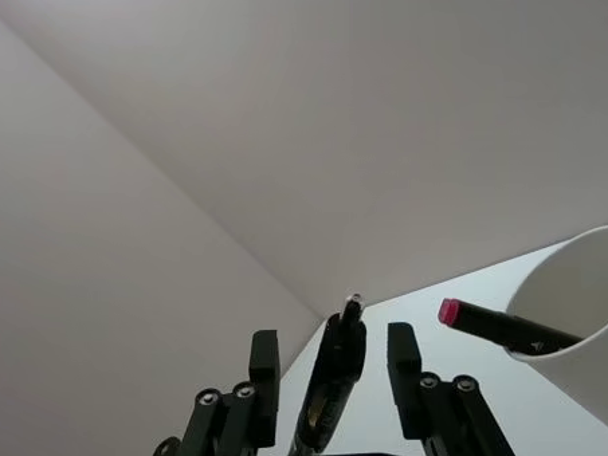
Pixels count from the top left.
**Question:** Depth of the spot at <160, 250> from the viewer?
A: 85.8 centimeters
B: 153.9 centimeters
**Answer:** A

**Question:** Which is more close to camera, the pen at <332, 385> or the spot at <140, 32>?
A: the pen at <332, 385>
B: the spot at <140, 32>
**Answer:** A

**Question:** Give me the depth of the spot at <7, 144>.
A: 42.5 centimeters
B: 23.1 centimeters
C: 78.4 centimeters
D: 144.5 centimeters
**Answer:** C

